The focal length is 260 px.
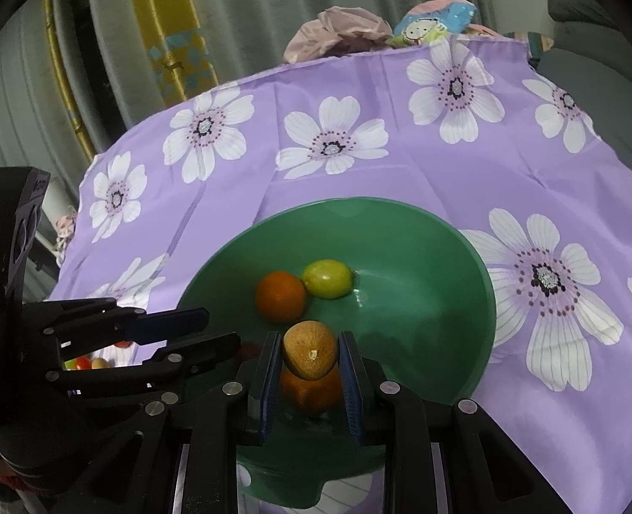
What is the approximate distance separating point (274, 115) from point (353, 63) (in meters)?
0.198

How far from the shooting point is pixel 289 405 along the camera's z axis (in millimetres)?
151

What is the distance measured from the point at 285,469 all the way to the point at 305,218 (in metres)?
0.187

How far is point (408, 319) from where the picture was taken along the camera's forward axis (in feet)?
0.632

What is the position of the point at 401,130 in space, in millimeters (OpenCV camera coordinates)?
(180, -268, 484)

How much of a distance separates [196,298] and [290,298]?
0.242 feet

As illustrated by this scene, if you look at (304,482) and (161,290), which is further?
(161,290)

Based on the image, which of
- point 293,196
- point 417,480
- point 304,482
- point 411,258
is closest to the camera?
point 417,480

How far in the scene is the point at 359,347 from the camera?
187 millimetres

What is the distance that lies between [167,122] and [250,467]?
26.89 inches

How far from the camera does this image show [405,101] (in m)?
0.452

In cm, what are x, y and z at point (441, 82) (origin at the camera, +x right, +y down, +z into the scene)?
(25.0, -35.2, 39.3)

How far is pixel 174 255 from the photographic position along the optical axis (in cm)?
34.1

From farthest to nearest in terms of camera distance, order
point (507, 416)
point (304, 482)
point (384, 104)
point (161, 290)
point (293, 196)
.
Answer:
point (384, 104) → point (293, 196) → point (161, 290) → point (507, 416) → point (304, 482)

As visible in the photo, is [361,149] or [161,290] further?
[361,149]

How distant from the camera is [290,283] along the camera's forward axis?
0.689 feet

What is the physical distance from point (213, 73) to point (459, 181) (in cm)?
95.4

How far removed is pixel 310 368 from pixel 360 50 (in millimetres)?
595

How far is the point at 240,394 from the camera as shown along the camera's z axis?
0.072 m

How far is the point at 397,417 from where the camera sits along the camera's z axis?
0.201ft

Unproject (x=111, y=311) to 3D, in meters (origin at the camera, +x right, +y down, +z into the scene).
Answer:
(-0.097, 0.024, 0.095)

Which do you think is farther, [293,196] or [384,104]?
[384,104]

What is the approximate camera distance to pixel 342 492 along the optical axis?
109mm
